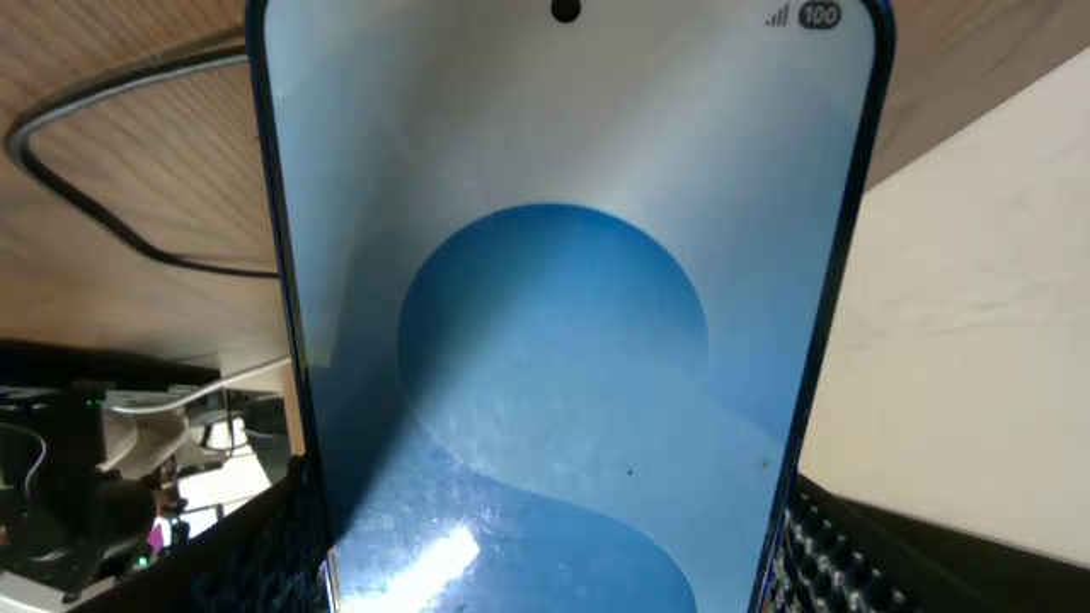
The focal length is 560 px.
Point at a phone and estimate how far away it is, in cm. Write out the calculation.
Position in the image: (566, 169)
Endpoints: (286, 306), (833, 306)
Span in the image = 833 - 286 = 547 px
Physical span ~ 7.6 cm
Distance from the camera = focal length * physical span / span in the image = 560 * 7.6 / 547 = 7.8 cm
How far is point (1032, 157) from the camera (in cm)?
40.1
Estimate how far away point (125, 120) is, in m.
0.190
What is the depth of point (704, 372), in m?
0.079
